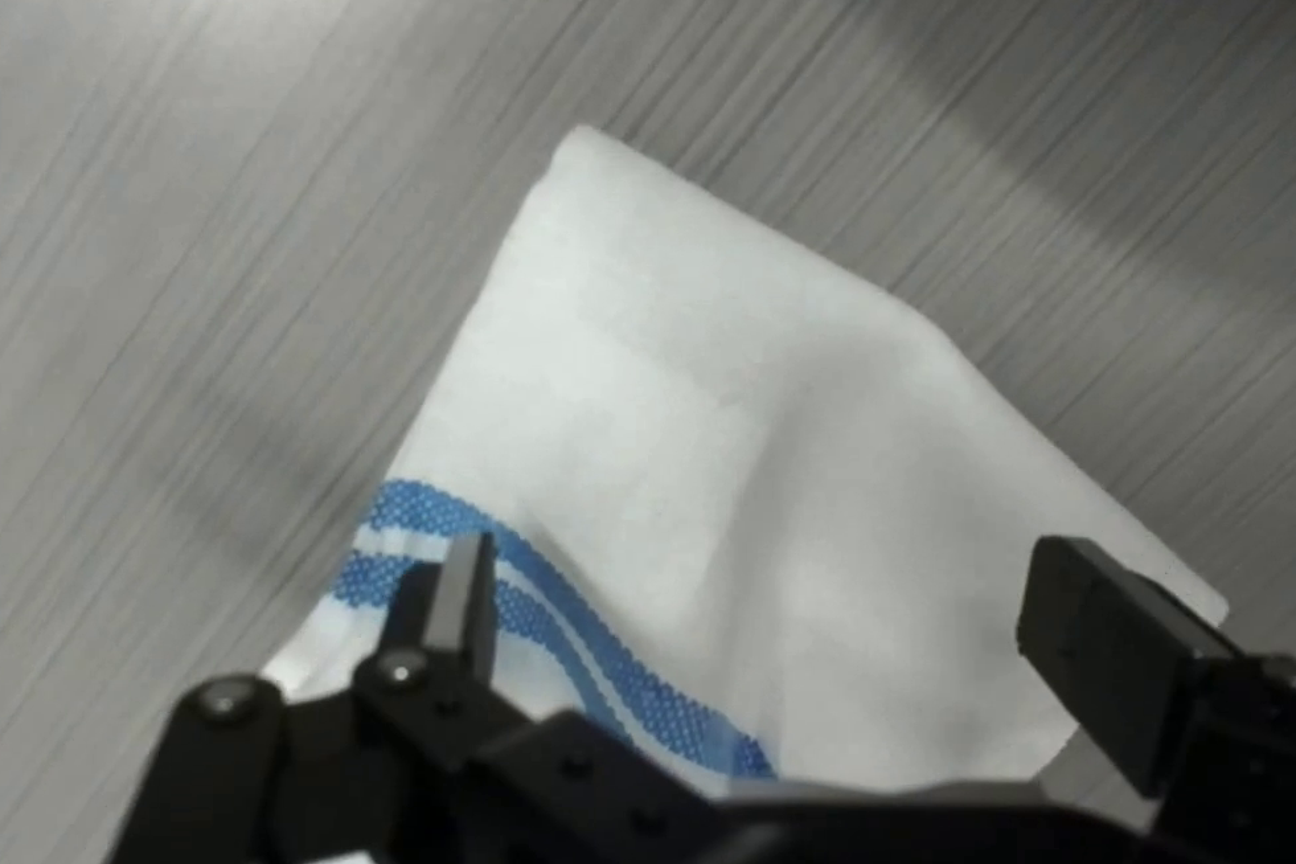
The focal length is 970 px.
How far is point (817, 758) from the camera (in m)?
0.197
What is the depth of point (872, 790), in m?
0.194
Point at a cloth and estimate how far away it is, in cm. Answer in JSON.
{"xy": [763, 488], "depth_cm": 18.3}
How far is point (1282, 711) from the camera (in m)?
0.113
